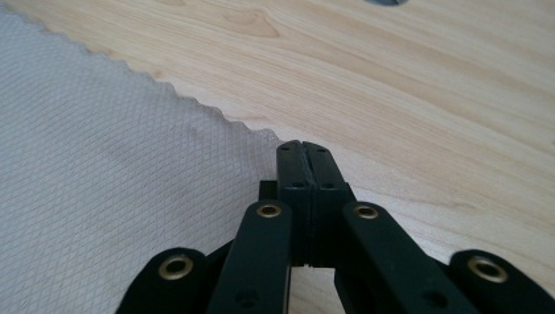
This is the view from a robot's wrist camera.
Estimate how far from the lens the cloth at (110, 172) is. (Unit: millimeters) 100 millimeters
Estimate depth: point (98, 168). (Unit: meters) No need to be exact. 0.10 meters
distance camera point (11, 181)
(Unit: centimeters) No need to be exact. 13 centimeters
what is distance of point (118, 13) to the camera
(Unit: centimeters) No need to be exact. 18 centimeters
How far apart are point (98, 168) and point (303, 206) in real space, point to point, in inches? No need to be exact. 3 inches
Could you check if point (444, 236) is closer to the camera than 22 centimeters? yep
